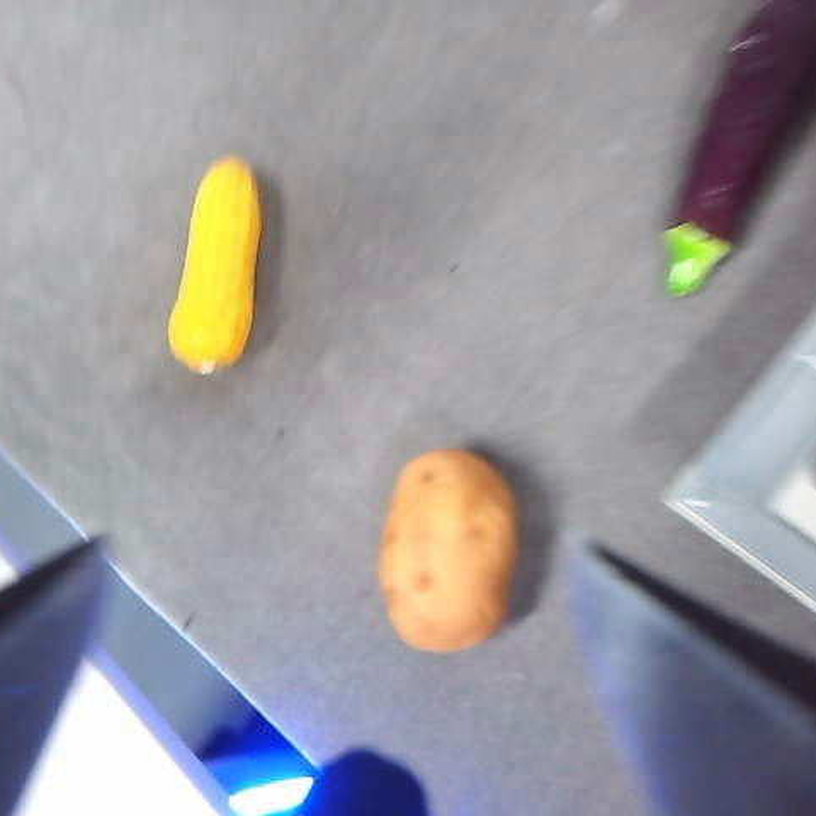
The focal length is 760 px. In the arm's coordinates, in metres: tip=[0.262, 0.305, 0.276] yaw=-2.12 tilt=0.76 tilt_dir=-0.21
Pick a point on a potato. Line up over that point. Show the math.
Potato: pixel (449, 546)
Spot straight below the gripper: (510, 630)
Offset right in the image: about -0.019 m
Offset up in the image: about 0.033 m
Image right, in the arm's axes = (cos(yaw), sin(yaw)) = (cos(-2.12), sin(-2.12)) = (-0.522, -0.853)
Image up, in the arm's axes = (-sin(yaw), cos(yaw)) = (0.853, -0.522)
Move = offset right * image right + offset up * image up = -0.019 * (-0.522, -0.853) + 0.033 * (0.853, -0.522) = (0.038, -0.001) m
New position = tip + move = (0.262, 0.305) + (0.038, -0.001) = (0.300, 0.304) m
Distance to move = sqrt(0.038^2 + (-0.001)^2) = 0.038 m
Lined up before the move (within 0.02 m)? 0.038 >= 0.02, so no
